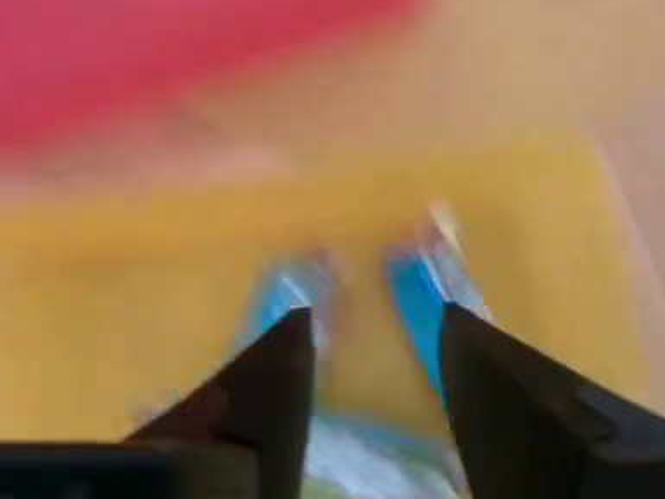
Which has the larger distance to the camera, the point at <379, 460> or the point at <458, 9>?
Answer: point at <458, 9>
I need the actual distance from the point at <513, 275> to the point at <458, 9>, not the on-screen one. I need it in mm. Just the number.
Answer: 124
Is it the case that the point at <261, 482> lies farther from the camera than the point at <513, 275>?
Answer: no
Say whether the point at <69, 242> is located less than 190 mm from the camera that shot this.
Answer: no
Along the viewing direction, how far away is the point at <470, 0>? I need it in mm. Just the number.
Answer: 257
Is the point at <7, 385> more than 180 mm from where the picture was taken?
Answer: yes
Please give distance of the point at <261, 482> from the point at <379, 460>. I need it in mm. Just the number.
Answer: 162
